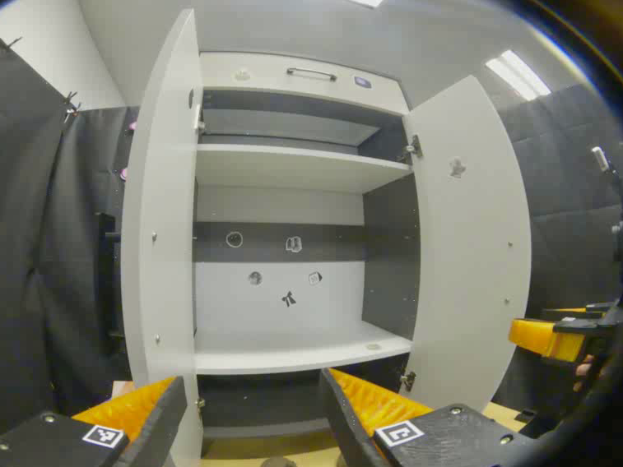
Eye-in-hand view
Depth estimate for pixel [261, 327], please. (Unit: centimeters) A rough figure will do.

Approximately 64 cm.

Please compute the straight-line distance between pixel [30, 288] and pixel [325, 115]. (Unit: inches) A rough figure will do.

Just about 47 in.

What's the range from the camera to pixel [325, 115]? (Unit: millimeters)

The camera is 636 mm from pixel [325, 115].

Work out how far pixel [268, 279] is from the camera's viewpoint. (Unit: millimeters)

Looks like 653 mm.

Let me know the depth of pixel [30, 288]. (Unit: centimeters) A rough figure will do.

Estimated at 50 cm.

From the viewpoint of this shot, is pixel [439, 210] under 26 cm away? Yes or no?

no

